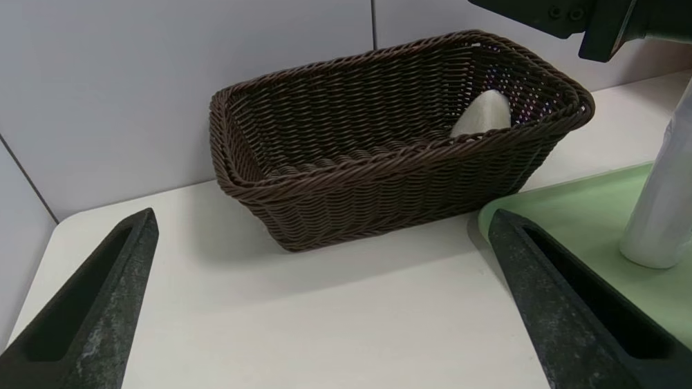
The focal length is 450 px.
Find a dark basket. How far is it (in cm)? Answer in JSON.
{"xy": [332, 115], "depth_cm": 48.4}
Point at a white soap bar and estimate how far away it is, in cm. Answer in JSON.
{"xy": [485, 117], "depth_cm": 36.1}
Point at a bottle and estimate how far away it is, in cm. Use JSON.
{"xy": [691, 166], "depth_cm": 26.9}
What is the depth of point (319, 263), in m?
0.39
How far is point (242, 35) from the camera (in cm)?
43.9
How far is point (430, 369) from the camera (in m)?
0.30
